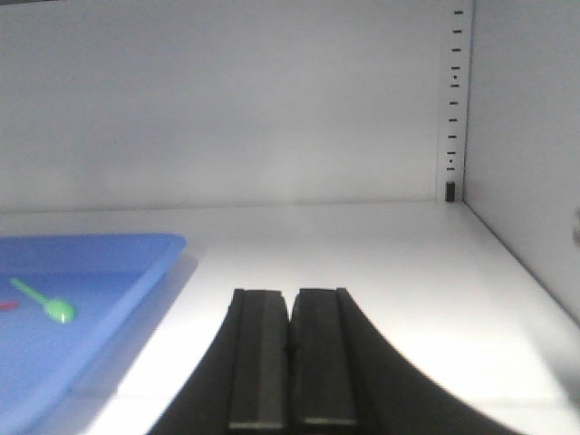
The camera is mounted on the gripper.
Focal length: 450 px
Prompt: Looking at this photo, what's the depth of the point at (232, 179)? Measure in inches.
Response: 23.2 inches

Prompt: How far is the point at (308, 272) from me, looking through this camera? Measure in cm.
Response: 39.4 centimeters

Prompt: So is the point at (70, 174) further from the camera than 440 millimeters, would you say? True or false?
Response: true

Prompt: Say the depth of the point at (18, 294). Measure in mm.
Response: 375 millimeters

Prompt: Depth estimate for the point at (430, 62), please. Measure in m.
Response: 0.520 meters

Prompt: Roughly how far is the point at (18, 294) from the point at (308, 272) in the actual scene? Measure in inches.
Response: 9.5 inches

